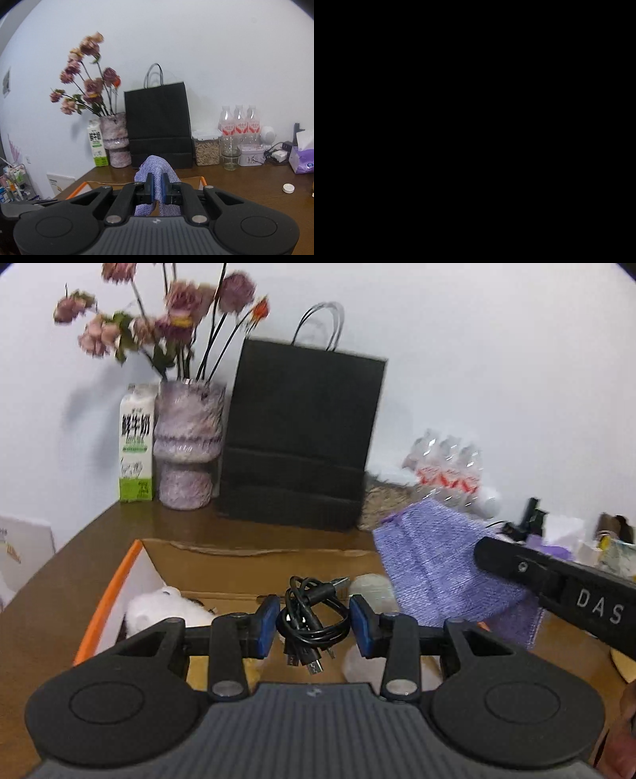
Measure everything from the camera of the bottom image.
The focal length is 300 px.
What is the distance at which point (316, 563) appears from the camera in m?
0.331

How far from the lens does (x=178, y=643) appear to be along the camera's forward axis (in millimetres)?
81

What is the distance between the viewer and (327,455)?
1.671 feet

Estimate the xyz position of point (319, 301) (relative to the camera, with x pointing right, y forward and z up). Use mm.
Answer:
(8, 473, 466)

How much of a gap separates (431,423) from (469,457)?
0.124 m

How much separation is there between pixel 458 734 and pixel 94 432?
0.796 metres

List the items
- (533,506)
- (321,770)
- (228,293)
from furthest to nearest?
(533,506) > (228,293) > (321,770)

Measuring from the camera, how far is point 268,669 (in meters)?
0.248

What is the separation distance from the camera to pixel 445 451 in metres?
0.611

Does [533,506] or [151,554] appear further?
[533,506]

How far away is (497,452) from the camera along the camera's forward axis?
25.05 inches

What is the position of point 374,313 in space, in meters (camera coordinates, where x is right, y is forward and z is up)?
(0.122, 0.491, 0.448)

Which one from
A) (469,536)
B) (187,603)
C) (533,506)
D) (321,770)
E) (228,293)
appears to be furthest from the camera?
(533,506)

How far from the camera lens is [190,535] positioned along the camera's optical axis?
0.452m

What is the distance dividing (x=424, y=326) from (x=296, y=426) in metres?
0.379

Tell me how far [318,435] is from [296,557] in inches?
10.19

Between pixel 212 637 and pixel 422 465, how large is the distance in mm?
600

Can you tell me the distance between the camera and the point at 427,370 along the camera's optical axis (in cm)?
54.9

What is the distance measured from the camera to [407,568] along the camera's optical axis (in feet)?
0.610

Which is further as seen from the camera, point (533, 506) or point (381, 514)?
point (533, 506)

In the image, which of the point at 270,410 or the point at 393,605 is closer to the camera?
the point at 393,605

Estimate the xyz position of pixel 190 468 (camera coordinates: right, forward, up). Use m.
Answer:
(-0.228, 0.503, 0.111)

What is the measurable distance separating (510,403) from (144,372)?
0.869m
